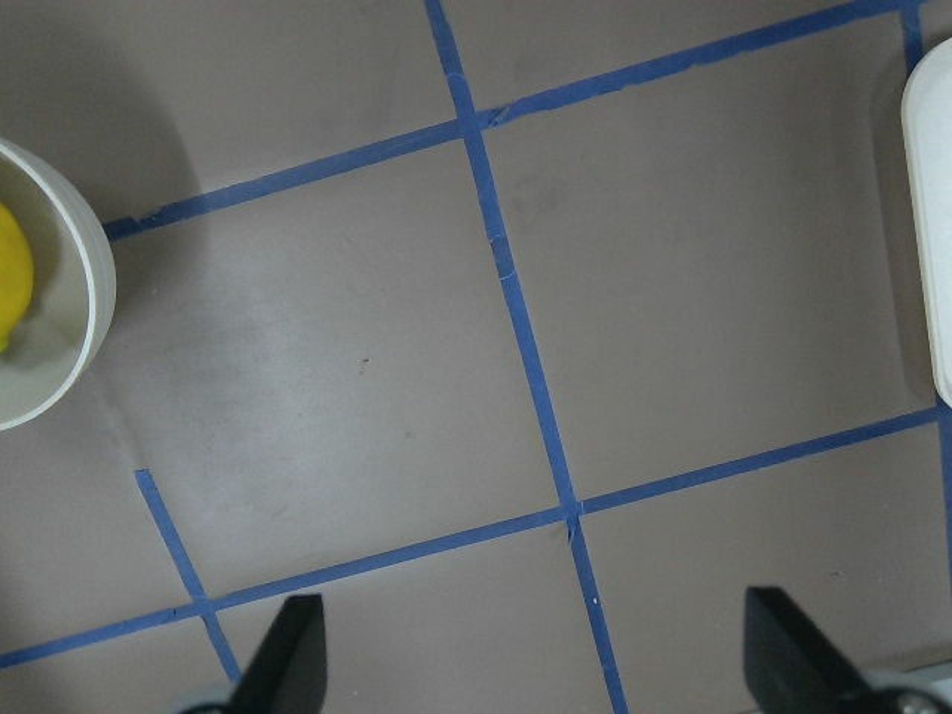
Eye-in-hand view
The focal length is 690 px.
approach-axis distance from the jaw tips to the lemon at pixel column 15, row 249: 20.7cm.
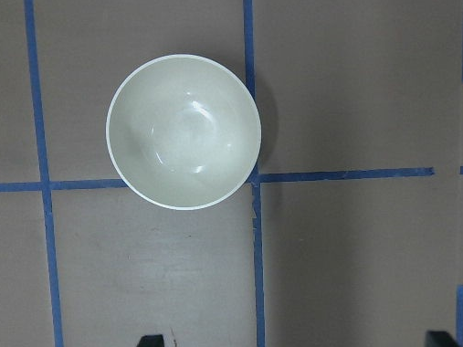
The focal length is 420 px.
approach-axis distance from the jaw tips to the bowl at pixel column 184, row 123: 32.8cm.
